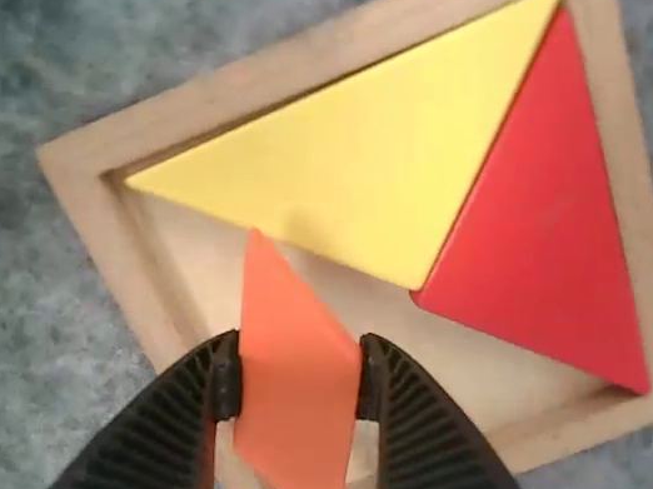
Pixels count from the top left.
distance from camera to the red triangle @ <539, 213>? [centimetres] 13.4
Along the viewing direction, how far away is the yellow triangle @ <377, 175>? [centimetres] 12.7
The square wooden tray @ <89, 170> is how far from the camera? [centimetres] 12.4
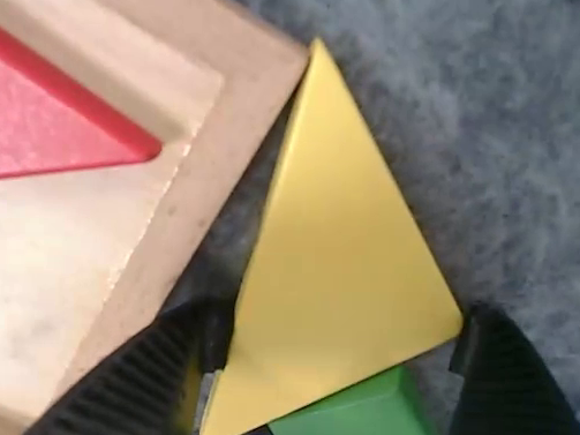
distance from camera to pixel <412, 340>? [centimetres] 11.3
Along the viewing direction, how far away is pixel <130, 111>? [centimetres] 9.4
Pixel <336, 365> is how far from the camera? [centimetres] 11.6
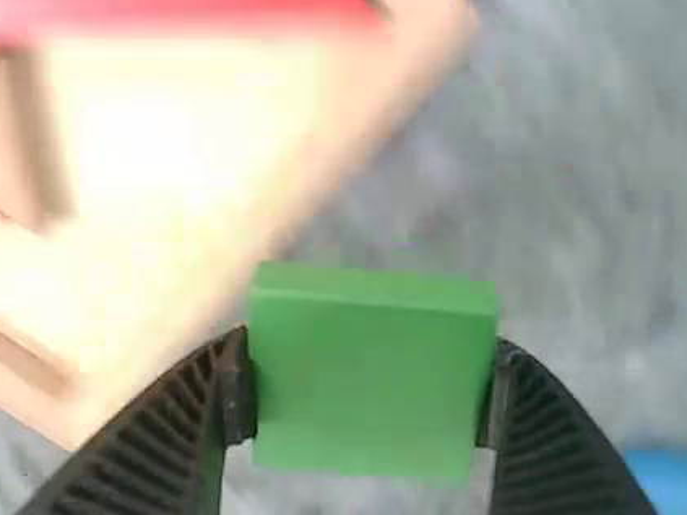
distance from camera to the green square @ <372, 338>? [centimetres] 11.6
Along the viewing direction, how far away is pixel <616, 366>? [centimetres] 16.6
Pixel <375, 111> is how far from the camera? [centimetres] 13.1
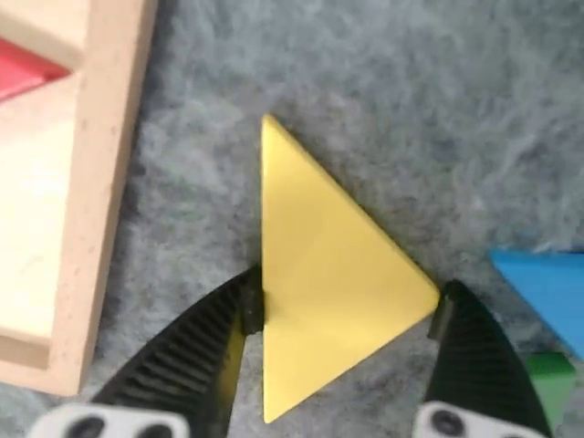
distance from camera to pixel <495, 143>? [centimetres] 9.5
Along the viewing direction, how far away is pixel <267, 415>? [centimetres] 14.1
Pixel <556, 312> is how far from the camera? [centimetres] 11.2
